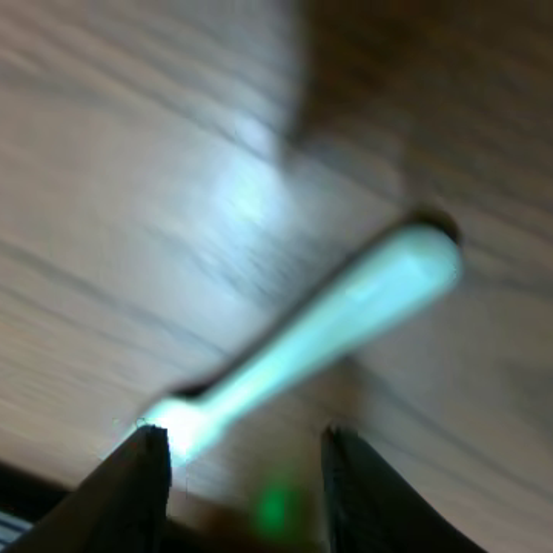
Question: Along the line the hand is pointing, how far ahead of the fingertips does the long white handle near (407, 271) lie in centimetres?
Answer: 6.0

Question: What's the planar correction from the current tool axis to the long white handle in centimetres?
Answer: right: 5.0; up: 1.0

